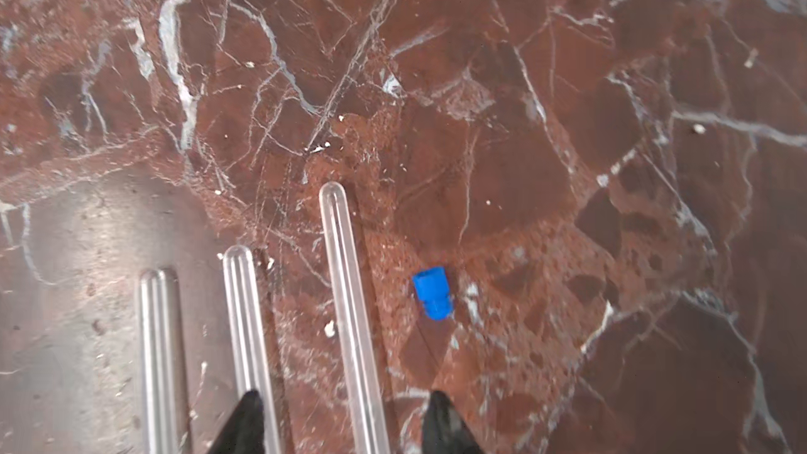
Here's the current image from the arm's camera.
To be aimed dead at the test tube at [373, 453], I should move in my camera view down.
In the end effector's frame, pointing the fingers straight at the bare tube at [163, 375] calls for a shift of 9cm to the left and 9cm down.
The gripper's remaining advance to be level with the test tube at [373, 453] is 6cm.
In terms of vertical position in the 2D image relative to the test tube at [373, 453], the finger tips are further up.
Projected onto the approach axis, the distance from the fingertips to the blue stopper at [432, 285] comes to 9cm.
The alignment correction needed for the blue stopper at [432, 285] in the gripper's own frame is 4cm to the right and 5cm down.
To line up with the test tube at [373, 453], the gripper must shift right.
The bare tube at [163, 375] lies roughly 14cm from the fingertips.
